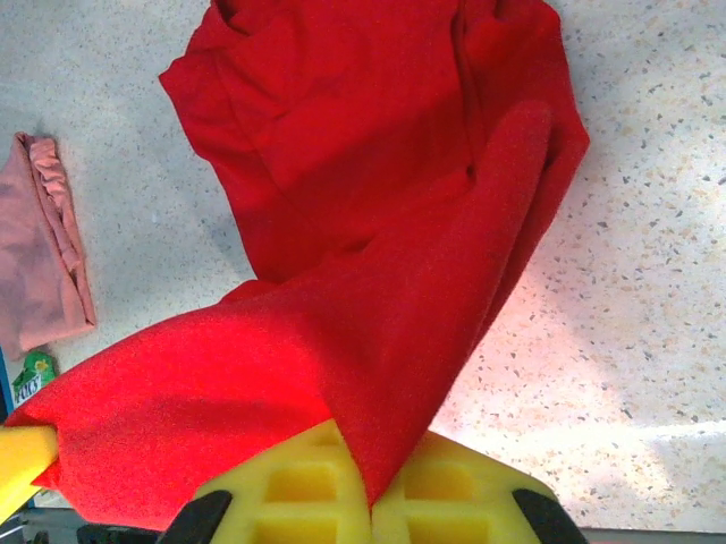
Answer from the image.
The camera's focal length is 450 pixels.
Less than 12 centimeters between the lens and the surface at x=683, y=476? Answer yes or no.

No

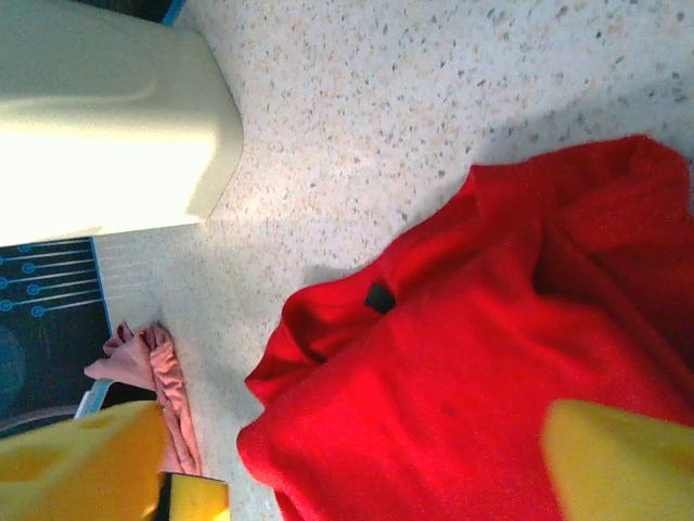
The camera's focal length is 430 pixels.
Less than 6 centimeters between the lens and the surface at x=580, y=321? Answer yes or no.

No

